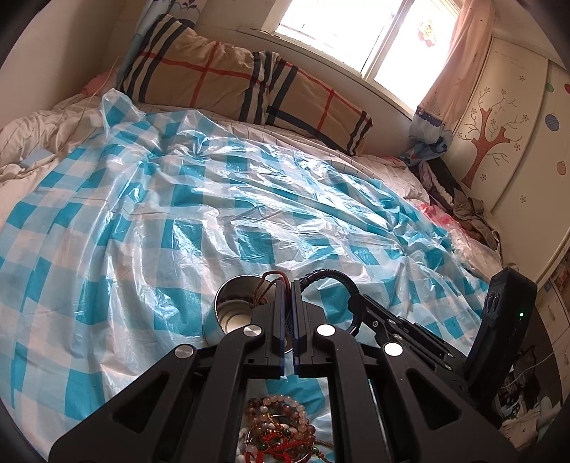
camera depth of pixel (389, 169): 109cm.
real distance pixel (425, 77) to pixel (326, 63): 84cm.
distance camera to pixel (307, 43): 92cm.
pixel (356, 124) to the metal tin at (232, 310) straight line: 109cm.
